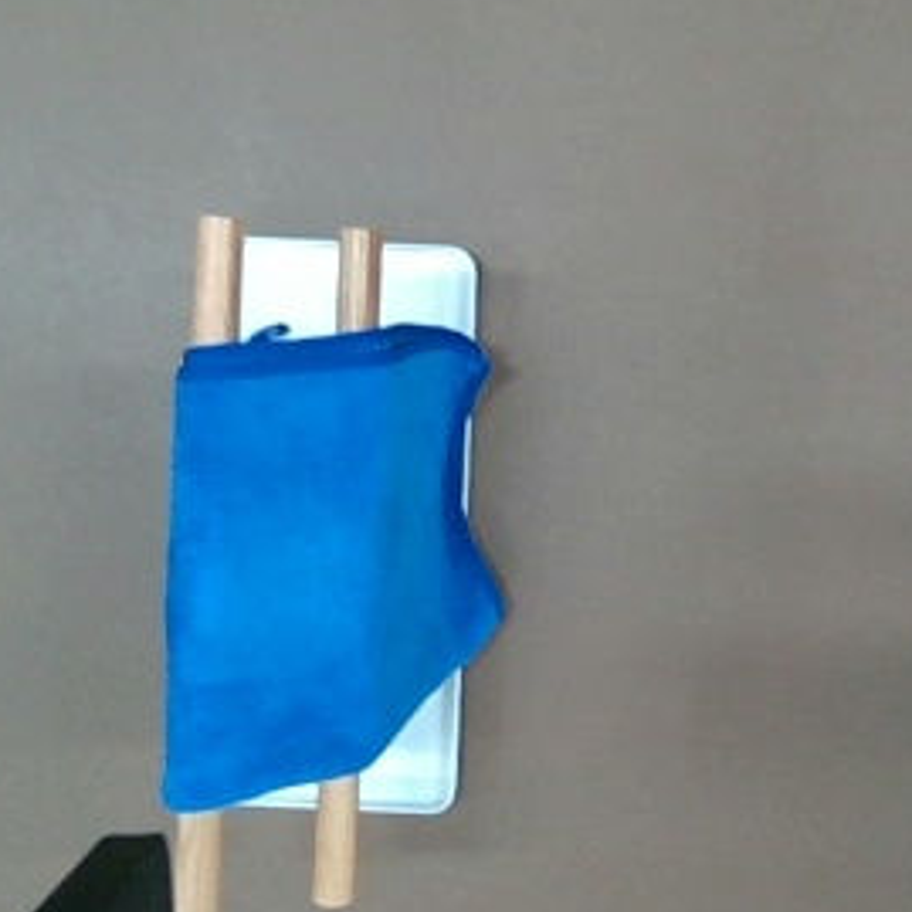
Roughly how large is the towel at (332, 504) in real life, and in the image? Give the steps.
Actual span: about 15.3 cm
Opposite edges: (332, 337), (332, 778)
Apparent span = 778 - 337 = 441 px
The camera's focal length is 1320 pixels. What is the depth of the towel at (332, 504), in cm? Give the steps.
Distance = focal length * actual span / apparent span = 1320 * 15.3 / 441 = 45.8 cm
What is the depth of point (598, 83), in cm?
56.3
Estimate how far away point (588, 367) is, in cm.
56.7
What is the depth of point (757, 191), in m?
0.566
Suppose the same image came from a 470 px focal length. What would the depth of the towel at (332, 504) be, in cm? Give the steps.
Distance = focal length * actual span / apparent span = 470 * 15.3 / 441 = 16.3 cm
